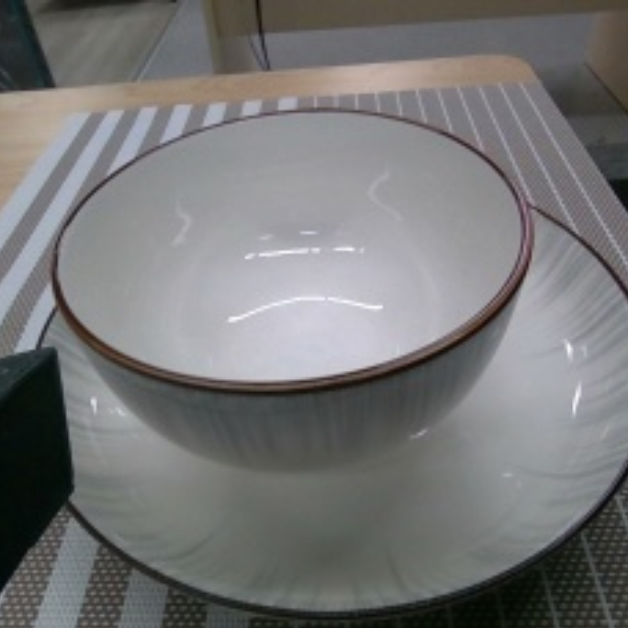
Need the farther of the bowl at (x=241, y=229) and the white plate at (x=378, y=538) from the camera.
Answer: The bowl.
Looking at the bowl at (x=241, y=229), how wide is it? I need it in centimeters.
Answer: 10.3 cm.
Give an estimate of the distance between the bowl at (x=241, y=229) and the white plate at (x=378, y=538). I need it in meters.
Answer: 0.106 m.
